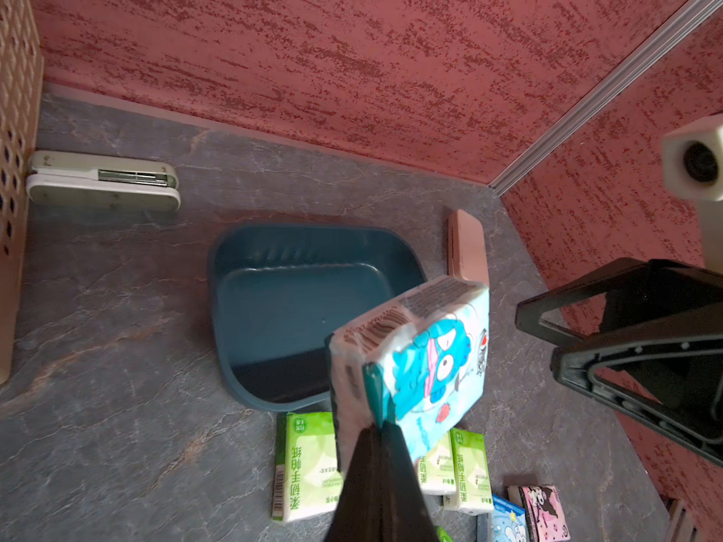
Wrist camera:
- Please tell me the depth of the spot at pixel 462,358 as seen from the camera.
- 118 mm
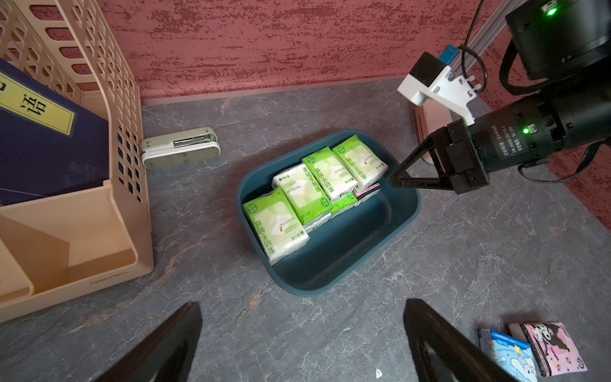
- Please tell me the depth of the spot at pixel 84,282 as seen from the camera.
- 208 mm
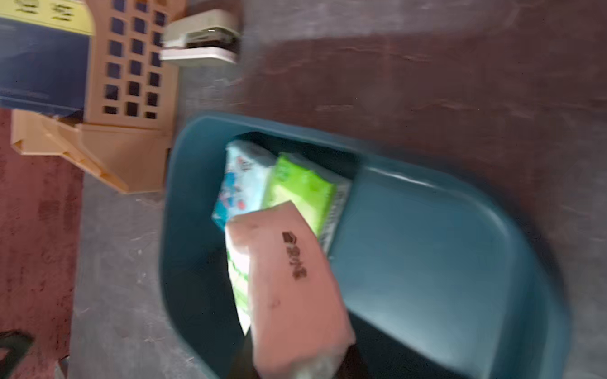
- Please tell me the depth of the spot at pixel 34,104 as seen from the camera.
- 317 mm
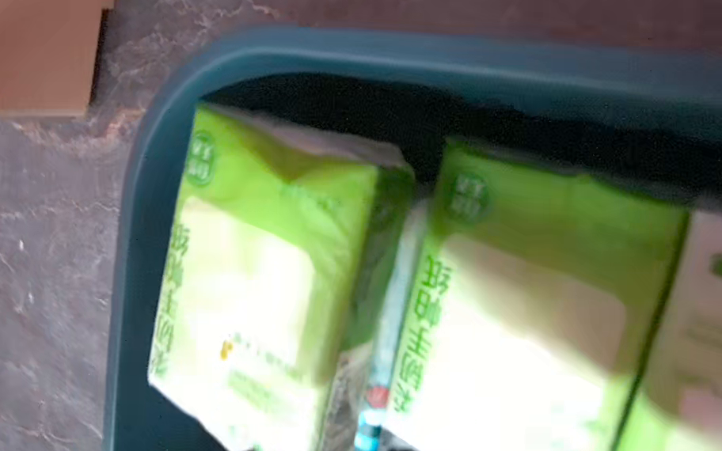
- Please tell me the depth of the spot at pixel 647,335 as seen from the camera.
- 110 mm
